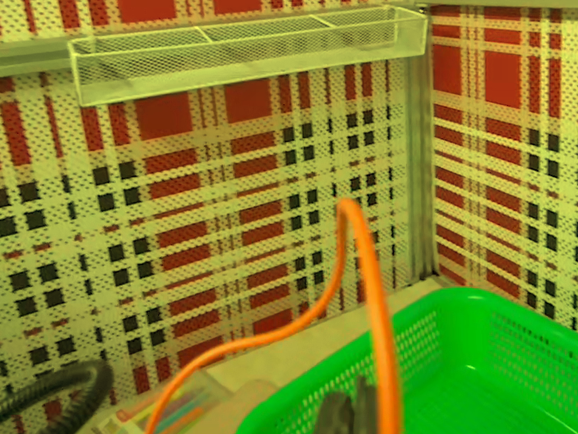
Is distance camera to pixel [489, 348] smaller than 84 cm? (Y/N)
Y
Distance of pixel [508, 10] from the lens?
Around 62.5 cm
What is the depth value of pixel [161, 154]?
Around 71.9 cm
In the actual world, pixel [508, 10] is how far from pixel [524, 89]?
Around 10.1 cm
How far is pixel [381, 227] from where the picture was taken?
Around 90.7 cm
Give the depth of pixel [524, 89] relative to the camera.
Around 64.1 cm
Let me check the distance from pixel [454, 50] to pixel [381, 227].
Around 31.3 cm
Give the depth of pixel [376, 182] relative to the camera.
Around 87.2 cm
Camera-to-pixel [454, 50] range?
Around 74.0 cm
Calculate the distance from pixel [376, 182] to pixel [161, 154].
Around 35.4 cm
